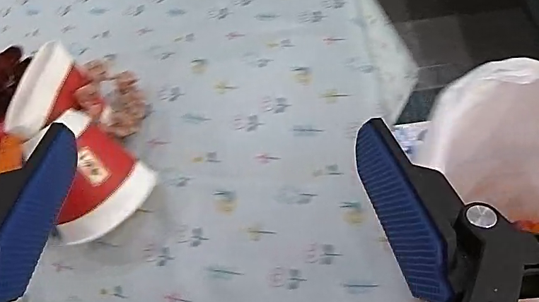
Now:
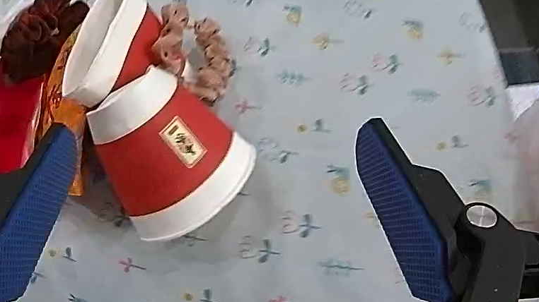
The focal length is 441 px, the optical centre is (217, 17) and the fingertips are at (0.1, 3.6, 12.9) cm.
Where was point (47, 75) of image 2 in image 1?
[4, 117]
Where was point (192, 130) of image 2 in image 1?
[100, 157]
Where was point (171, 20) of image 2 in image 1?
[90, 74]
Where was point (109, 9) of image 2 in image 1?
[40, 65]
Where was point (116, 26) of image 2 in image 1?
[44, 79]
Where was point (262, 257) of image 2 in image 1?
[161, 261]
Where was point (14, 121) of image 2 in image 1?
out of view
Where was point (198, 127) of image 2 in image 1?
[105, 156]
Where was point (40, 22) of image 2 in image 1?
out of view
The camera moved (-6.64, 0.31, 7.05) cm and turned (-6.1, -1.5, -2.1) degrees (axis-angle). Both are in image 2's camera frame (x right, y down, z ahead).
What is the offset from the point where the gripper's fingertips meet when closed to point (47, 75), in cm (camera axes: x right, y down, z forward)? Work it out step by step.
Match in image 1: (4, 117)
Lens distortion: too large to triangulate
Estimated depth ≈ 33.4 cm
Right of the camera ≈ -13.7 cm
Down from the camera ≈ 4.7 cm
Offset = (right, down, depth) − fingertips = (-13.7, 4.7, 33.4) − (0.1, 3.6, 12.9) = (-13.8, 1.1, 20.5) cm
Between the fingers? no
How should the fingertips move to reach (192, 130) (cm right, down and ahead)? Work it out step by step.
Match in image 1: (100, 157)
Lens distortion: too large to triangulate
Estimated depth ≈ 24.0 cm
Right of the camera ≈ -1.4 cm
Down from the camera ≈ 6.3 cm
Offset = (right, down, depth) − fingertips = (-1.4, 6.3, 24.0) − (0.1, 3.6, 12.9) = (-1.5, 2.7, 11.1) cm
Between the fingers? no
